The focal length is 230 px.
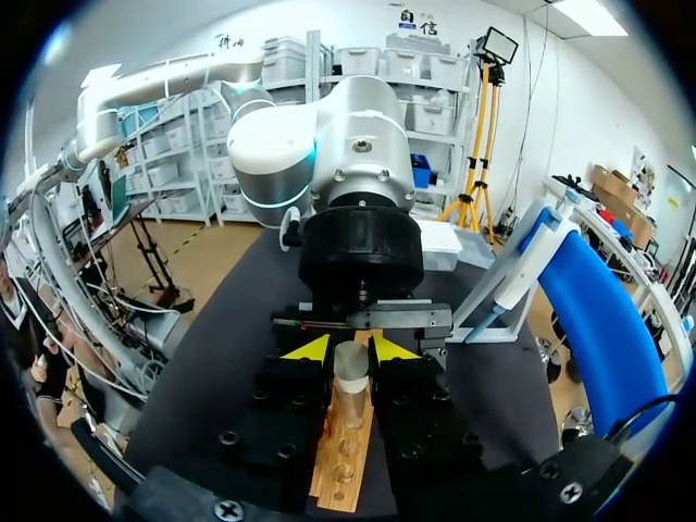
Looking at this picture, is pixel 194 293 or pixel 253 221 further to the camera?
pixel 253 221

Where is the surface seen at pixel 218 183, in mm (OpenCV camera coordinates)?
(-1354, -713, 1946)

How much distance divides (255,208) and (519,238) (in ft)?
1.132

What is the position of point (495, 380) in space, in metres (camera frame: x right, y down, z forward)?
(0.236, 0.209, 0.283)

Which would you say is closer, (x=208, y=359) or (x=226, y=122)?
(x=208, y=359)

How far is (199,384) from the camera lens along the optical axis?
0.887 feet

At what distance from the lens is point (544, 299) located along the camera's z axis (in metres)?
1.372

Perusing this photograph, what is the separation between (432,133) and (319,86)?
2.982 feet

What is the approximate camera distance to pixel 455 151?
1.821 m

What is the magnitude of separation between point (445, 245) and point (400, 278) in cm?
42.4

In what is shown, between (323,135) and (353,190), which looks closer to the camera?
(353,190)

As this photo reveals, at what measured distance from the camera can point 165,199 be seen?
7.319 feet

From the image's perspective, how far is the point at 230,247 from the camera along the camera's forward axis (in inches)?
75.77

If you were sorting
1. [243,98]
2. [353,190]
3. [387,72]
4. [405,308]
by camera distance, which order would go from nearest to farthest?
[405,308]
[353,190]
[243,98]
[387,72]

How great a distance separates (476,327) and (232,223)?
2.565m

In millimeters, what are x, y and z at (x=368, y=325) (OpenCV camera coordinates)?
(11, 49, 151)

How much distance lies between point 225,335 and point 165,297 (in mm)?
1442

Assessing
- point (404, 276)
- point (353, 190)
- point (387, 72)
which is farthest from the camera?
point (387, 72)

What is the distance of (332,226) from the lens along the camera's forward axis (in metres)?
0.107

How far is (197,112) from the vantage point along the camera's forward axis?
1749mm

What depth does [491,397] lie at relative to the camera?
260 mm

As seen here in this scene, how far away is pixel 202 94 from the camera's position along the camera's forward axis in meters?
1.450

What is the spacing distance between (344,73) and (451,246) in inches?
60.98
